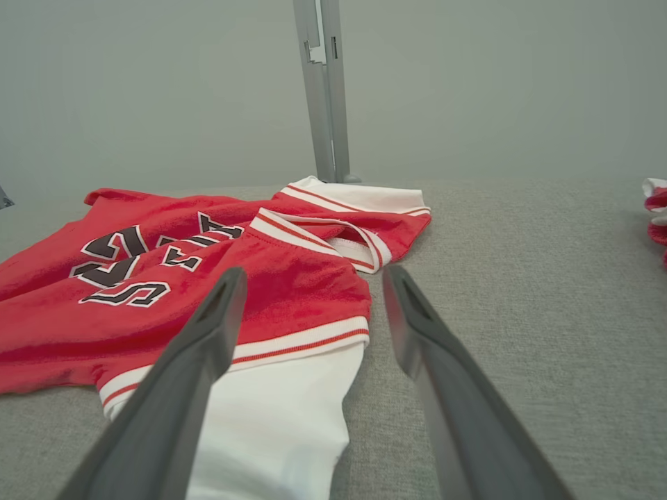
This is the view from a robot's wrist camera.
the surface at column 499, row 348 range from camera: 0.203 metres
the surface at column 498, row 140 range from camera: 0.630 metres
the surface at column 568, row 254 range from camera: 0.265 metres
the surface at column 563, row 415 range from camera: 0.172 metres
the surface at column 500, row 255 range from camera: 0.269 metres
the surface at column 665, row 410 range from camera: 0.171 metres
